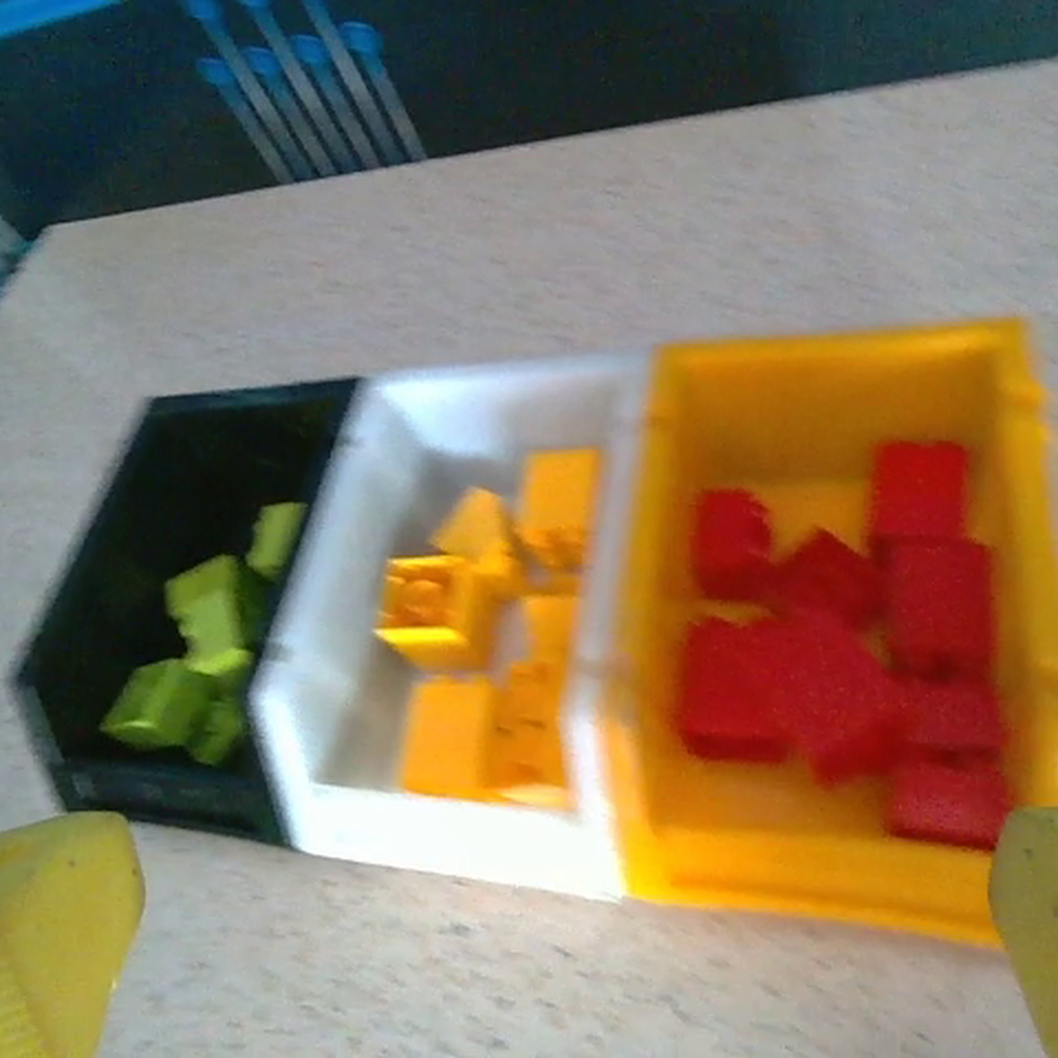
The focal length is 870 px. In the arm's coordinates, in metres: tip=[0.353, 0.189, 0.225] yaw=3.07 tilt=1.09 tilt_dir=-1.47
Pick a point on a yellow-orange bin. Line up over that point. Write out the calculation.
Yellow-orange bin: at (783, 419)
Spot straight below the gripper: (785, 1030)
Error right in the image ≈ 0.035 m
Error up in the image ≈ 0.190 m
Image right, in the arm's axes = (cos(yaw), sin(yaw)) = (cos(3.07), sin(3.07)) = (-0.997, 0.072)
Image up, in the arm's axes = (-sin(yaw), cos(yaw)) = (-0.072, -0.997)
Move = error right · image right + error up · image up = 0.035 · (-0.997, 0.072) + 0.190 · (-0.072, -0.997) = (-0.049, -0.187) m
Goal = tip + move = (0.353, 0.189) + (-0.049, -0.187) = (0.304, 0.002) m
Distance to move = √((-0.049)² + (-0.187)²) = 0.193 m
Lined up to begin with (within 0.02 m)? 0.193 ≥ 0.02, so no
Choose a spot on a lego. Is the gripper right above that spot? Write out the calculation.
Lego: at (730, 541)
Spot straight below the gripper: (785, 1030)
Error right in the image ≈ 0.008 m (measured parallel to the ground, though from here the point appears left of the landing spot)
Error up in the image ≈ 0.150 m
Image right, in the arm's axes = (cos(yaw), sin(yaw)) = (cos(3.07), sin(3.07)) = (-0.997, 0.072)
Image up, in the arm's axes = (-sin(yaw), cos(yaw)) = (-0.072, -0.997)
Move = error right · image right + error up · image up = 0.008 · (-0.997, 0.072) + 0.150 · (-0.072, -0.997) = (-0.019, -0.149) m
Goal = tip + move = (0.353, 0.189) + (-0.019, -0.149) = (0.334, 0.040) m
Distance to move = √((-0.019)² + (-0.149)²) = 0.150 m
Lined up (within 0.02 m)? 0.150 ≥ 0.02, so no
